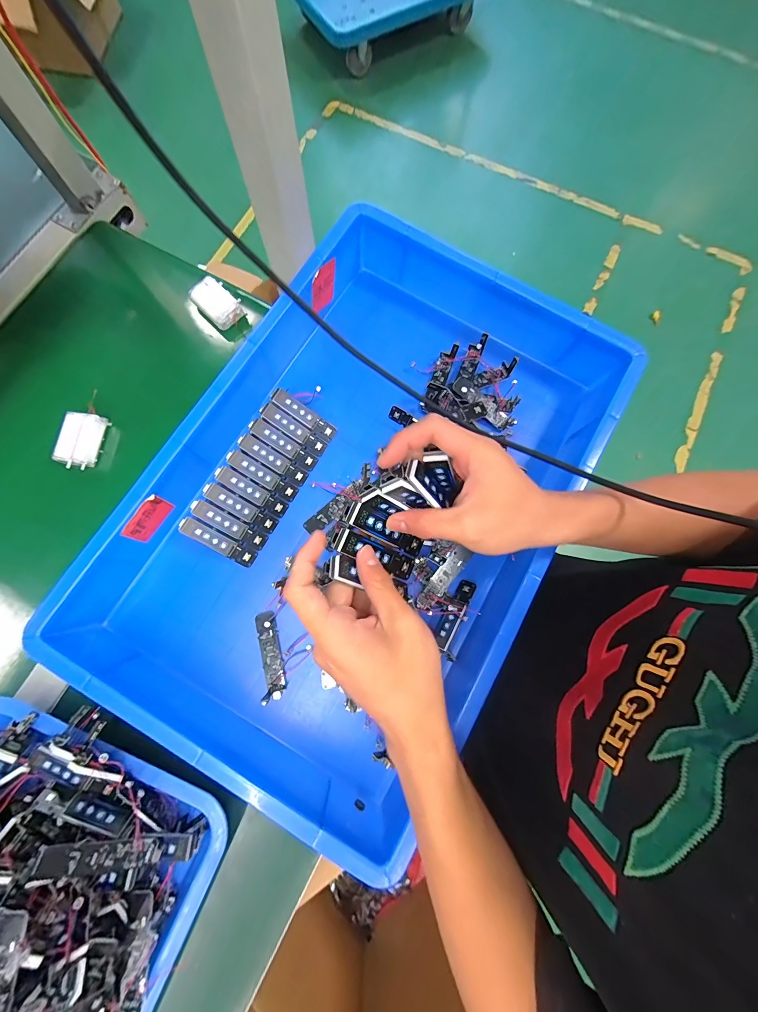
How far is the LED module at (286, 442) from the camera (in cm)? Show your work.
Opposite edges: (253, 421), (313, 467)
True size ≈ 8.3 cm
Apparent size = √((313 - 253)² + (467 - 421)²) = 76 px
Focal length ≈ 350 px
Distance from the camera = focal length · true size / apparent size = 350 · 8.3 / 76 = 38.2 cm
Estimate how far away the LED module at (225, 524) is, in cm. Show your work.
Opposite edges: (192, 504), (264, 545)
True size ≈ 8.7 cm
Apparent size = √((264 - 192)² + (545 - 504)²) = 83 px
Distance from the camera = focal length · true size / apparent size = 350 · 8.7 / 83 = 36.7 cm
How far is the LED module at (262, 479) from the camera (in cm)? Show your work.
Opposite edges: (228, 453), (294, 497)
True size ≈ 8.5 cm
Apparent size = √((294 - 228)² + (497 - 453)²) = 79 px
Distance from the camera = focal length · true size / apparent size = 350 · 8.5 / 79 = 37.7 cm
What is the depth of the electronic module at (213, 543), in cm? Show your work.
Opposite edges: (180, 522), (253, 562)
True size ≈ 8.6 cm
Apparent size = √((253 - 180)² + (562 - 522)²) = 83 px
Distance from the camera = focal length · true size / apparent size = 350 · 8.6 / 83 = 36.3 cm
